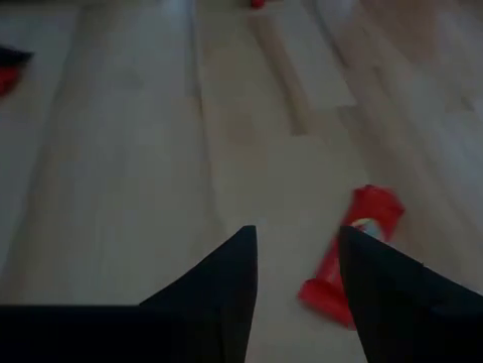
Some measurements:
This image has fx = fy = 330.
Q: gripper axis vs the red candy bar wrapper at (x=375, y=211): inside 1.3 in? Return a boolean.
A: false
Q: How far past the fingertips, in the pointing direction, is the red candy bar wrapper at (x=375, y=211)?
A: 9.6 cm
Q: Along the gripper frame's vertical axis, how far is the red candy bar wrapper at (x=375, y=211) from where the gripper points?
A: down by 3.5 cm
